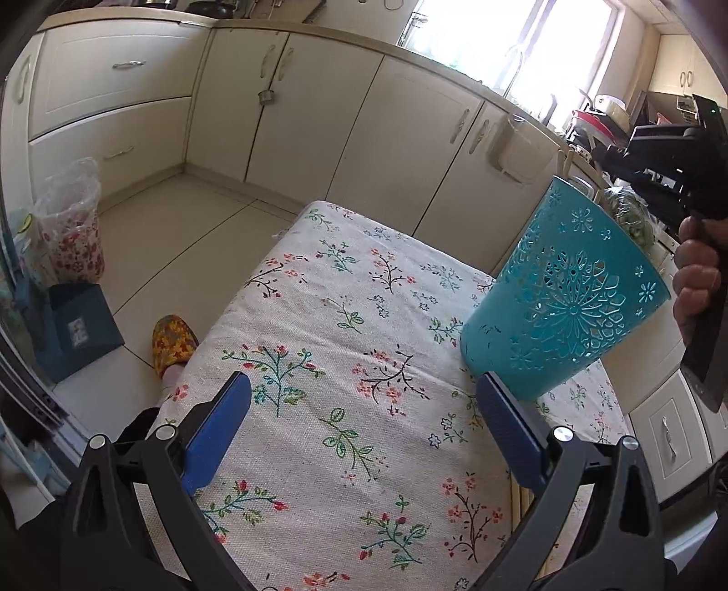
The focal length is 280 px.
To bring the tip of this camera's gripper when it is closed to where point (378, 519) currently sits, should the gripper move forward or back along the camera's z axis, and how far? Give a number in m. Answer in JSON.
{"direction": "back", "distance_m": 0.026}

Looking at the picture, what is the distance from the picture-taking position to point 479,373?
0.202m

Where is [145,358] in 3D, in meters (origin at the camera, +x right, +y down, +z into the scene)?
(-0.480, 0.139, 0.472)

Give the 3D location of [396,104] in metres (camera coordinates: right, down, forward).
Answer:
(0.113, -0.634, 0.769)

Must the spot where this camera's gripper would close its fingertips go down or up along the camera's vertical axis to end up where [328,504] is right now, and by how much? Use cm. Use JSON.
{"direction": "down", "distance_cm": 6.3}

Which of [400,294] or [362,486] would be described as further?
[400,294]

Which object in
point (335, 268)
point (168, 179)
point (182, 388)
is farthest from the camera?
point (168, 179)

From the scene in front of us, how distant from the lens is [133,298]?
1.821ft

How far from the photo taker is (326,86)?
76.1 cm

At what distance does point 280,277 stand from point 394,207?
876 mm

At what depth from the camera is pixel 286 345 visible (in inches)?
6.34

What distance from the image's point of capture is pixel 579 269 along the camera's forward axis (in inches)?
5.07

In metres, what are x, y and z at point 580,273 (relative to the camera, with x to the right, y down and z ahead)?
(0.129, -0.013, 0.129)

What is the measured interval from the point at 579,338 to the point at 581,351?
13 millimetres

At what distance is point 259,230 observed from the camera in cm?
95.7

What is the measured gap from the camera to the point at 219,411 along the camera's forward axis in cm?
8.3

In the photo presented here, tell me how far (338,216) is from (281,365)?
19.5cm

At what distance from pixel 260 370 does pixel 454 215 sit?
3.193 ft

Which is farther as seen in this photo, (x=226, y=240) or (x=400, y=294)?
(x=226, y=240)

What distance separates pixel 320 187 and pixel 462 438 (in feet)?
3.316

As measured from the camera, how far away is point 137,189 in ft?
2.640

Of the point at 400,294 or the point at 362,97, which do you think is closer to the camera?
the point at 400,294

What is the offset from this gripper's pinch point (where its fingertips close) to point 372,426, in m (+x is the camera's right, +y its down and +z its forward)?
(0.006, 0.038, 0.014)

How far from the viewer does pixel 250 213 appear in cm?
101.1

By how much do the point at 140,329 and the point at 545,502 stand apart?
74.2 centimetres

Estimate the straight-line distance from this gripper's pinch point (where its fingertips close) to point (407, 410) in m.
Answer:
0.055

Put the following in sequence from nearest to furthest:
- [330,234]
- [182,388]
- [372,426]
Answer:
[182,388], [372,426], [330,234]
